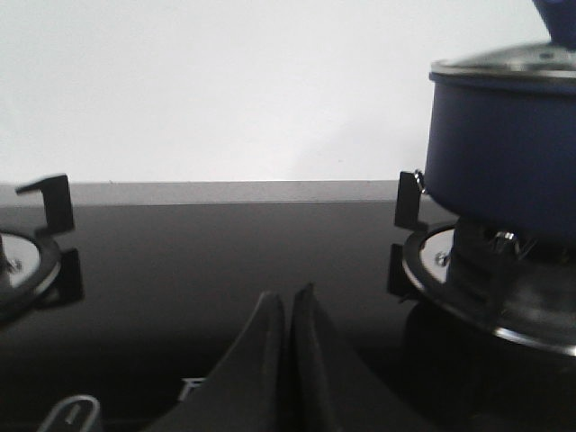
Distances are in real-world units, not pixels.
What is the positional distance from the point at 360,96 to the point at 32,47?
378mm

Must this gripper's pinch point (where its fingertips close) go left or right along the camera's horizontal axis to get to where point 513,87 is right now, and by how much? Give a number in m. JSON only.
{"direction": "right", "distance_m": 0.117}

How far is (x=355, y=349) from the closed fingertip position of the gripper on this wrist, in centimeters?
15.7

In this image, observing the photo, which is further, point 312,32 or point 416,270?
point 312,32

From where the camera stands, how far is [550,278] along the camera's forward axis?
10.49 inches

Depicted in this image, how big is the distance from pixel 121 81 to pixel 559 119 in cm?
45.2

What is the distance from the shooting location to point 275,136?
55.2 cm

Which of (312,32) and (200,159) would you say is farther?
(200,159)

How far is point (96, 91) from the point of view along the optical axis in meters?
0.52

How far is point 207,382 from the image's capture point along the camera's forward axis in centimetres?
7.2

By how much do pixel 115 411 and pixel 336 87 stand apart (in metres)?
0.42

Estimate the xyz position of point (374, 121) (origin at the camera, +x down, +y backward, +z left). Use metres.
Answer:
(-0.095, -0.555, -0.108)

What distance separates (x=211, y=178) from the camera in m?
0.56

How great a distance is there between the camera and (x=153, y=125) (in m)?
0.54

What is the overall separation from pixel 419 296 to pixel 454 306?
32 mm

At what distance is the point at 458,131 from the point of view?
27.3cm

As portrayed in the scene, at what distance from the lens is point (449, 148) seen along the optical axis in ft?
0.93

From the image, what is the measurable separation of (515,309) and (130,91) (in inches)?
17.79

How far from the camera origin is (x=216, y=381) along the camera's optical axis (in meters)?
0.07

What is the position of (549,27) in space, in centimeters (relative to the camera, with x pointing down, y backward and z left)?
(-10.6, -27.7, -16.1)

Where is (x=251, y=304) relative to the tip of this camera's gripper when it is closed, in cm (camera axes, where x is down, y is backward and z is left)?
(4.1, -19.0, 2.5)

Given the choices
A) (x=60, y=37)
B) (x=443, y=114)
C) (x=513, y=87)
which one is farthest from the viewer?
(x=60, y=37)

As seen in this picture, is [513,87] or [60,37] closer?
[513,87]

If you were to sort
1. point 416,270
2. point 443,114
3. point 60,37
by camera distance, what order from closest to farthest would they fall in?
point 443,114
point 416,270
point 60,37

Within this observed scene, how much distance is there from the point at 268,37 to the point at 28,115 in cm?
29.5

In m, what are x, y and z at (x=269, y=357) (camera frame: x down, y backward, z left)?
(0.029, -0.081, 0.003)

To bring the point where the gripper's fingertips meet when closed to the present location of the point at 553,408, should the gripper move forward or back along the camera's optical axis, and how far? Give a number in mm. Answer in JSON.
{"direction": "forward", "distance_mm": 103}
